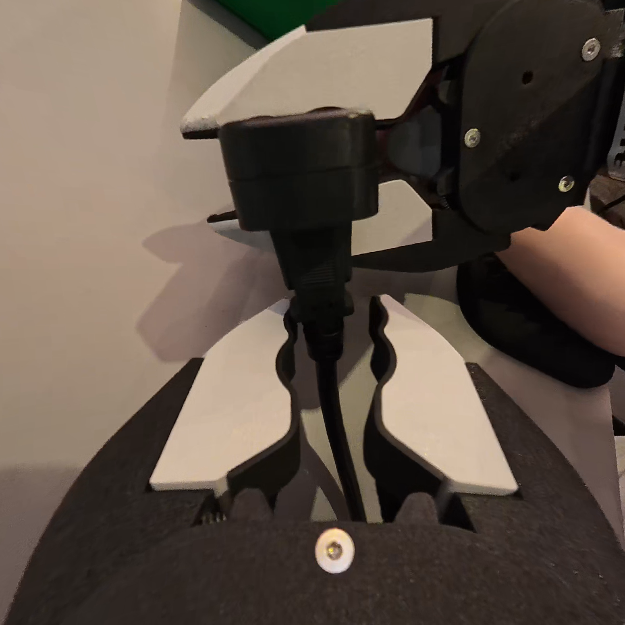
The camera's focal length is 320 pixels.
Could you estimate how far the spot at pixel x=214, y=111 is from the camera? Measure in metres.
That's 0.117 m.
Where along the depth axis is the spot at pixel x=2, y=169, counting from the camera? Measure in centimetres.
18.0 cm from the camera.
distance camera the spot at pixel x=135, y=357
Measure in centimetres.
I'd say 17.0 cm.
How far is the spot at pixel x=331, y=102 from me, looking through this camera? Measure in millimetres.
About 113 mm from the camera.
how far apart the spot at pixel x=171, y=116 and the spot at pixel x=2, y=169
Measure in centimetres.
~9.7 cm
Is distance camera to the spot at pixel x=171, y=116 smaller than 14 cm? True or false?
False.
